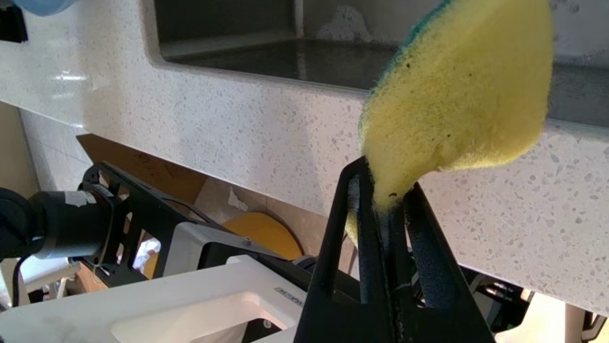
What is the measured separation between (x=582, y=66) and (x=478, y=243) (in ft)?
0.725

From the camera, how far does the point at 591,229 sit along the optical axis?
221 mm

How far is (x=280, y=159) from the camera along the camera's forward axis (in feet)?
1.194

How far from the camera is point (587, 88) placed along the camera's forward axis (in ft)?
0.979

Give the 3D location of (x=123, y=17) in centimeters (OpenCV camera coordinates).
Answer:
(-18.3, -15.7, 46.2)

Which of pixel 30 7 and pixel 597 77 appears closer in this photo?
pixel 597 77

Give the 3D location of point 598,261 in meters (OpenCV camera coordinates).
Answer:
(0.162, 0.049, 0.222)

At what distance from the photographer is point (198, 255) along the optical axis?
1.603 ft

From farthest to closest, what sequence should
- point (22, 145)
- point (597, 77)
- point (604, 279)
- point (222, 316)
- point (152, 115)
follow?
point (22, 145)
point (152, 115)
point (222, 316)
point (597, 77)
point (604, 279)

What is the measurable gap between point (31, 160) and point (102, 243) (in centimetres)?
310.1

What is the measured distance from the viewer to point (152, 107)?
468 millimetres

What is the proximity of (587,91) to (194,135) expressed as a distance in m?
0.337

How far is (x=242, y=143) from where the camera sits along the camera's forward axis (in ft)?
1.280

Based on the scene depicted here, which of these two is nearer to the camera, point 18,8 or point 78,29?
point 78,29

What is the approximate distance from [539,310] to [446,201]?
2.544ft

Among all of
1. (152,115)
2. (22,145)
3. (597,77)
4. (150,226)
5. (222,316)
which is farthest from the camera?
(22,145)

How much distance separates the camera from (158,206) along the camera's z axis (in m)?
0.554

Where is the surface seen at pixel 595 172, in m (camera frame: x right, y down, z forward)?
(0.152, 0.000, 0.214)

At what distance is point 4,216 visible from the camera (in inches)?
19.47

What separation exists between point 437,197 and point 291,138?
0.423 feet

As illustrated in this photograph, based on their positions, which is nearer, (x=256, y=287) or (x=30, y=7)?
(x=256, y=287)

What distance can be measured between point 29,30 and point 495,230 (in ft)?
2.097

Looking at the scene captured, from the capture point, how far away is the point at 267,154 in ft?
1.225
